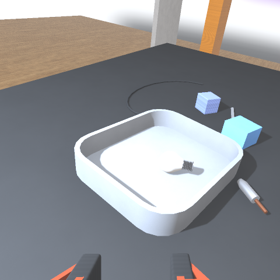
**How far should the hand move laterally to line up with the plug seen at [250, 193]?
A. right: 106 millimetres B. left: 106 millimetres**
A.

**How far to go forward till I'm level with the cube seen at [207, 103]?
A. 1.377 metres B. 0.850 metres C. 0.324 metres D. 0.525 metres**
C.

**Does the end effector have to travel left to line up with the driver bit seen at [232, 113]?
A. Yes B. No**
B.

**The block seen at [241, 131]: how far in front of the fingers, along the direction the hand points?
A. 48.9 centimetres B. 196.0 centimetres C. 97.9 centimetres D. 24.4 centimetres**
D.

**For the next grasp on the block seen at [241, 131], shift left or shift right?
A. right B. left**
A.

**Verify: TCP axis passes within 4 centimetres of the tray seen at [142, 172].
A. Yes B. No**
A.

